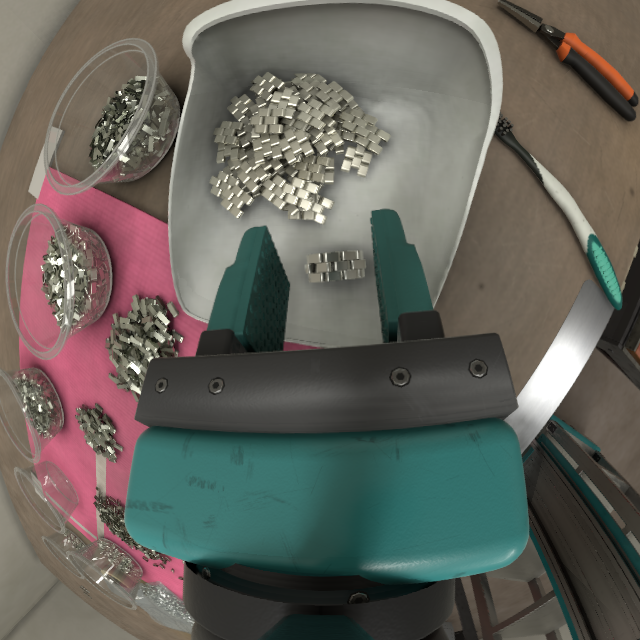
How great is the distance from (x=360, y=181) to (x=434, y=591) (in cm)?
18.9

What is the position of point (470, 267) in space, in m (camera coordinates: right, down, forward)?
(0.094, -0.033, 0.171)

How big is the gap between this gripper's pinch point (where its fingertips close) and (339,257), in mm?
33

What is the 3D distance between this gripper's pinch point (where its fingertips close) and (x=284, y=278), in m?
0.023

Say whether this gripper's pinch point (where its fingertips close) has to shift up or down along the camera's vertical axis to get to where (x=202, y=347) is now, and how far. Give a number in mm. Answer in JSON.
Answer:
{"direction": "down", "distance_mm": 38}

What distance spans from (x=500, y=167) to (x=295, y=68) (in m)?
0.143

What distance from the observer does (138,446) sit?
6.3cm

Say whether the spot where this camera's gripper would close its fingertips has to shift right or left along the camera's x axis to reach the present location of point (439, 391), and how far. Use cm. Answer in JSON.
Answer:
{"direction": "right", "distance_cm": 2.2}

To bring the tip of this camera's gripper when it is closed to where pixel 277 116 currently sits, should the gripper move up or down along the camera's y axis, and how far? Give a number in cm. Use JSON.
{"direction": "up", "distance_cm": 8.5}

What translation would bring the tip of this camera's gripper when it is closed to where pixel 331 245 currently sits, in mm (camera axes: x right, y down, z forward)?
(4, -16, 52)

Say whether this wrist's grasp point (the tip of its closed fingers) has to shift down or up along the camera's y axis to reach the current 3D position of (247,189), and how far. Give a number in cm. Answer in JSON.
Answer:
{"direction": "up", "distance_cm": 5.3}

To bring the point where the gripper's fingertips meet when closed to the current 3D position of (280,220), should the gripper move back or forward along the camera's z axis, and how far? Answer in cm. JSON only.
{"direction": "forward", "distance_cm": 5.3}

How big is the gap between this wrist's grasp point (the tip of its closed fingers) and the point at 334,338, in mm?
62

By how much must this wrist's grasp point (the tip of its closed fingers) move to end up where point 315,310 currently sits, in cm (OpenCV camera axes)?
(-0.5, 2.4, 5.2)

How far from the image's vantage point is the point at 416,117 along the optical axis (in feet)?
0.508

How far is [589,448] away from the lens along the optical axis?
0.760 m

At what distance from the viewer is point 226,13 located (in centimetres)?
7.2

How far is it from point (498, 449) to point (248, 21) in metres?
0.184

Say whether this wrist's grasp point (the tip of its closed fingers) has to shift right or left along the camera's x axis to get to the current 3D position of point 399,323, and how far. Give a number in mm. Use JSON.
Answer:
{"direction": "right", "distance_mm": 18}

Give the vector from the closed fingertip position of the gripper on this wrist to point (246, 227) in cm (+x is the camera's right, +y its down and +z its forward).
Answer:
(-5.0, -3.0, 5.7)
